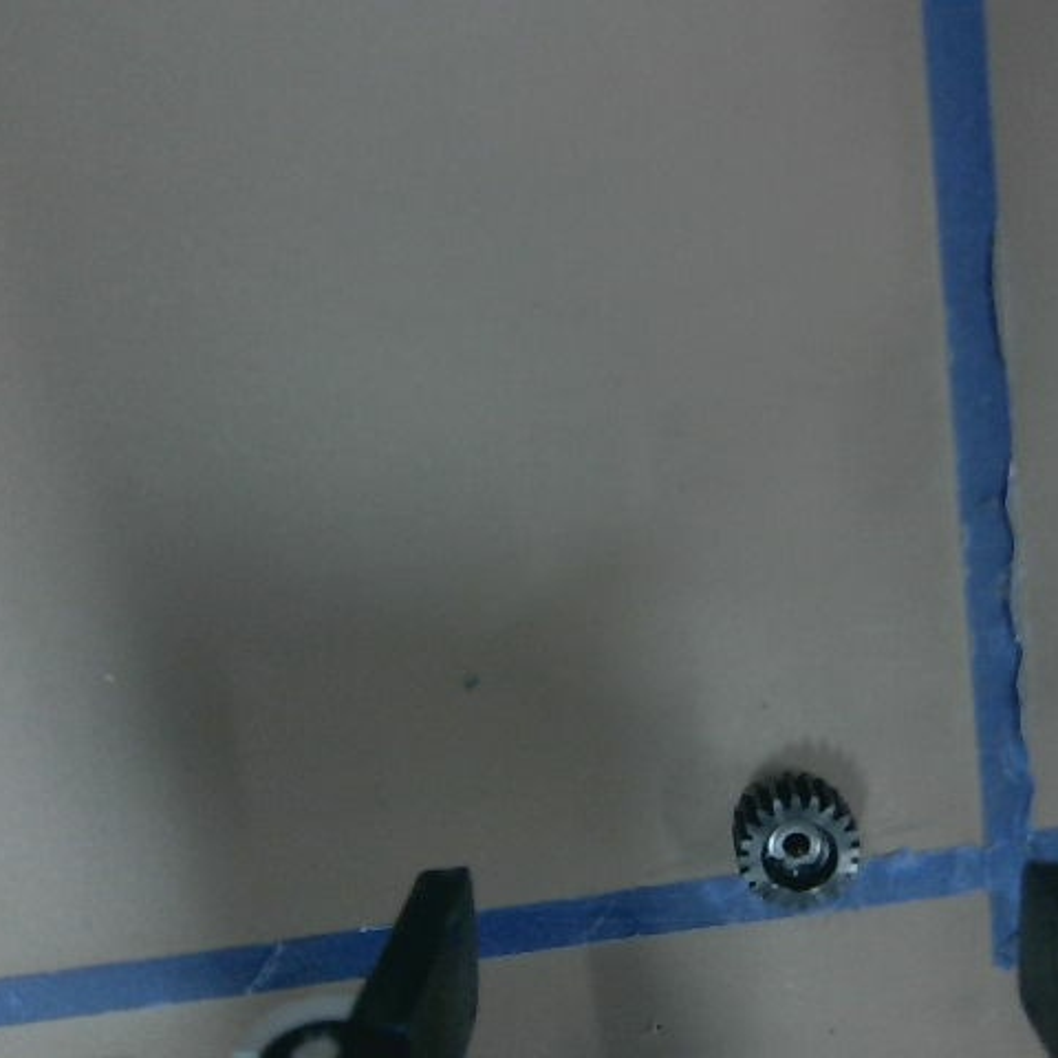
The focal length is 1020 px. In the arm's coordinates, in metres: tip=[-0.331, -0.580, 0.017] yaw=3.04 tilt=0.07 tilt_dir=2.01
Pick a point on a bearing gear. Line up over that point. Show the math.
Bearing gear: pixel (794, 834)
Where the gripper would land: (730, 840)
Offset right in the image ≈ 0.011 m
Offset up in the image ≈ 0.000 m
Image right, in the arm's axes = (cos(yaw), sin(yaw)) = (cos(3.04), sin(3.04)) = (-0.995, 0.101)
Image up, in the arm's axes = (-sin(yaw), cos(yaw)) = (-0.101, -0.995)
Move = offset right × image right + offset up × image up = 0.011 × (-0.995, 0.101) + 0.000 × (-0.101, -0.995) = (-0.011, 0.001) m
New position = tip + move = (-0.331, -0.580) + (-0.011, 0.001) = (-0.342, -0.579) m
Distance to move = √((-0.011)² + 0.001²) = 0.011 m
Lined up already (within 0.02 m)? 0.011 < 0.02, so yes
